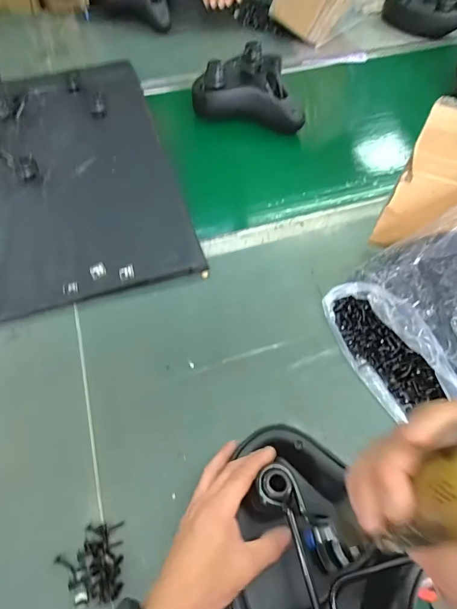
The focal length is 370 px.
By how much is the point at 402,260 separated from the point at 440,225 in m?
0.07

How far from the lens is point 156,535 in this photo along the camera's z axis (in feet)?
1.37

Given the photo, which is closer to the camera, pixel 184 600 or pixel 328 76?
pixel 184 600

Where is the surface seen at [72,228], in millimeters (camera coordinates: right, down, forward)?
(-264, -128, 633)

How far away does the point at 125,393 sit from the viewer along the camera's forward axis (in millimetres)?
498

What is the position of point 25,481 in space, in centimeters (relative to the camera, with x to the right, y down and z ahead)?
(-24.6, 21.5, 45.2)

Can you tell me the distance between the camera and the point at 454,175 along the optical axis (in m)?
0.49

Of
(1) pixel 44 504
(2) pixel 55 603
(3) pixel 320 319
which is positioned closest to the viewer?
(2) pixel 55 603

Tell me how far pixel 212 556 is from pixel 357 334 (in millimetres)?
347

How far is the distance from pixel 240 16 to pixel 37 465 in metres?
1.27

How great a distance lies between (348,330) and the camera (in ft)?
1.79

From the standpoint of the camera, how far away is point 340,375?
20.26 inches

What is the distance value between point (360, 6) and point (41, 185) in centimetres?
104.9

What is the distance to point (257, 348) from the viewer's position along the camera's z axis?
1.775ft

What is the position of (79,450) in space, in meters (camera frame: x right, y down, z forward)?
(-0.189, 0.186, 0.474)

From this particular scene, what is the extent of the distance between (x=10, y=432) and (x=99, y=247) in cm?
29.8

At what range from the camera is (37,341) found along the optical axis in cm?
54.9

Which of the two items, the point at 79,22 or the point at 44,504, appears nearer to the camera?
the point at 44,504

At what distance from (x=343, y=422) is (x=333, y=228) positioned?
0.34 meters

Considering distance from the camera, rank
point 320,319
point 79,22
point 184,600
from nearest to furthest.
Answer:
point 184,600, point 320,319, point 79,22

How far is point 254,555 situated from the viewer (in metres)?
0.32

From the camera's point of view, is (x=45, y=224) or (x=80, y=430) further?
(x=45, y=224)

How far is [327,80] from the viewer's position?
1100 mm
